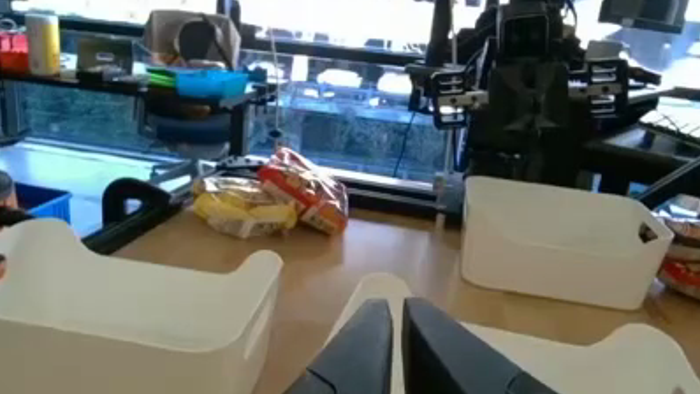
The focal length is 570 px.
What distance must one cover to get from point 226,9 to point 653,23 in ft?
9.129

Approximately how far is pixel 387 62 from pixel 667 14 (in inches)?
86.89

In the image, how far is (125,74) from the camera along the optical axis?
86.82 inches

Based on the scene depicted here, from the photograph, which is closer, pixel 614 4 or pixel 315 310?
pixel 315 310

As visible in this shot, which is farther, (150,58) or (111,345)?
(150,58)

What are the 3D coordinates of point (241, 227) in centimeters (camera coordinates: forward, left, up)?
(62.0, 11.8, -3.4)

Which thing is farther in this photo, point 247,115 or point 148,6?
point 148,6

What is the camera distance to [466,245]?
578 millimetres

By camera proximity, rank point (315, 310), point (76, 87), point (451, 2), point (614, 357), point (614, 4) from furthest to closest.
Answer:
point (76, 87), point (451, 2), point (614, 4), point (315, 310), point (614, 357)

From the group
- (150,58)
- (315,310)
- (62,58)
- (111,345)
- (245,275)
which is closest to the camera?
(111,345)

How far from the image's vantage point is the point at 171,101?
6.728ft

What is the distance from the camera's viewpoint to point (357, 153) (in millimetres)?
3455

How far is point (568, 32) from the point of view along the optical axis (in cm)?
59.4

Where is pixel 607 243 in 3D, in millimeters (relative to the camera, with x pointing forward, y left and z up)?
(657, -296, -54)

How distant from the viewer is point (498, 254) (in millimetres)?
557

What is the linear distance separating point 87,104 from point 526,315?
3.742m

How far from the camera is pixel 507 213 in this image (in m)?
0.677

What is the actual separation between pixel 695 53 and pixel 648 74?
7.035 feet

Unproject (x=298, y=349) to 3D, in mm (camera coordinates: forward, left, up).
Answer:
(441, 41, -119)

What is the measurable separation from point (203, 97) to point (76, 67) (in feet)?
2.064

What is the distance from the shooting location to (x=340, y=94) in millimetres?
3403

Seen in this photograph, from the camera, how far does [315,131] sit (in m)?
3.480

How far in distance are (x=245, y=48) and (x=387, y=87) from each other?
912 millimetres
